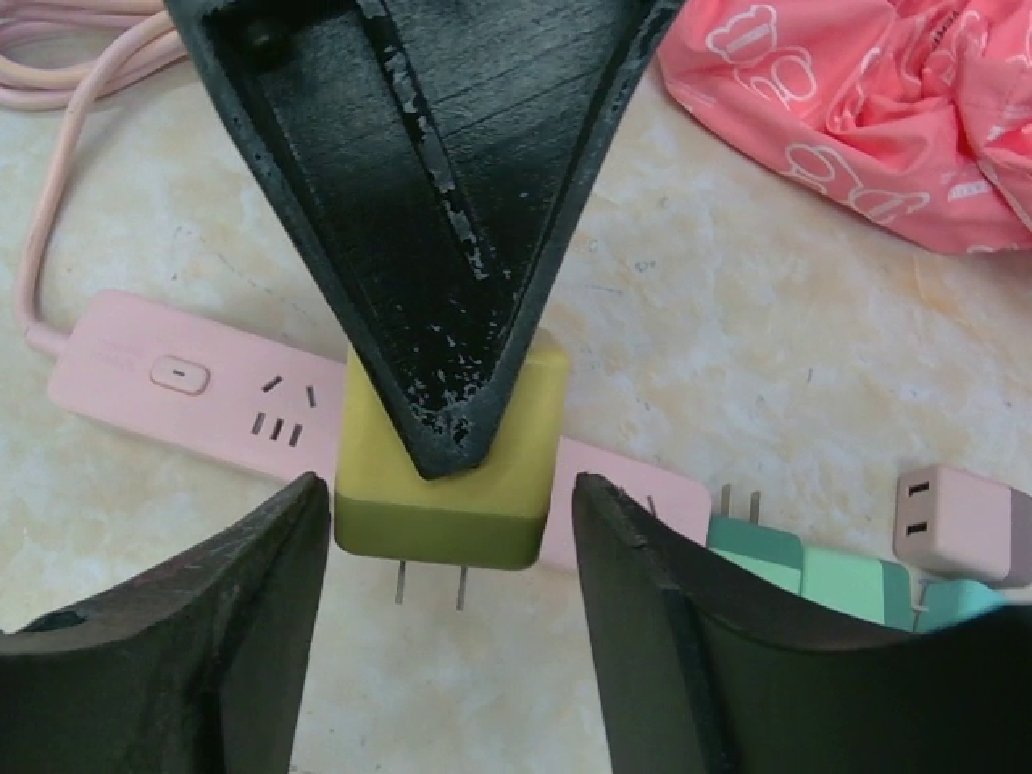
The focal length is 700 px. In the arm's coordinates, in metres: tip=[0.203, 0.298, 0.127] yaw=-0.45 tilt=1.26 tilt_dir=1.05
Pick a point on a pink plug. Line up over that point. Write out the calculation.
Pink plug: at (965, 524)
Going straight down, the gripper lands at: (455, 487)
Offset right in the picture ≈ 0.230 m
Offset up in the picture ≈ 0.019 m, ignoring height (the point only appears below the landing spot because of the viewpoint)
Picture right, in the arm's axes = (cos(yaw), sin(yaw)) = (cos(-0.45), sin(-0.45)) = (0.900, -0.435)
Picture up, in the arm's axes = (-sin(yaw), cos(yaw)) = (0.435, 0.900)
Move = offset right × picture right + offset up × picture up = 0.230 × (0.900, -0.435) + 0.019 × (0.435, 0.900) = (0.215, -0.083) m
New position = tip + move = (0.203, 0.298) + (0.215, -0.083) = (0.418, 0.215) m
Distance to move = √(0.215² + (-0.083)²) = 0.230 m
Already lined up (within 0.02 m)? 0.230 ≥ 0.02, so no
